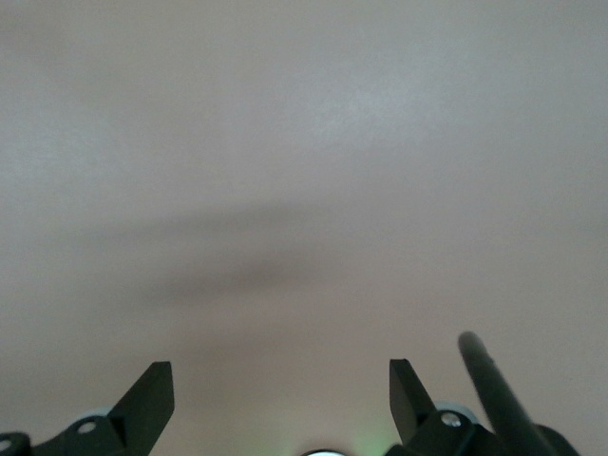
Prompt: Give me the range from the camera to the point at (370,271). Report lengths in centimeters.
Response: That's 61.4 centimeters.

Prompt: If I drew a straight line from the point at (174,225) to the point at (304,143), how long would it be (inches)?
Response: They're about 9.9 inches apart.

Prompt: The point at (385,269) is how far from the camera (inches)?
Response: Looks like 24.1 inches.

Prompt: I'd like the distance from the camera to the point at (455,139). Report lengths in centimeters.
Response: About 56.9 centimeters from the camera.

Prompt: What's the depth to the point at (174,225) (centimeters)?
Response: It's about 60.2 centimeters away.

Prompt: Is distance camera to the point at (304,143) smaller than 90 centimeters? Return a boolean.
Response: true

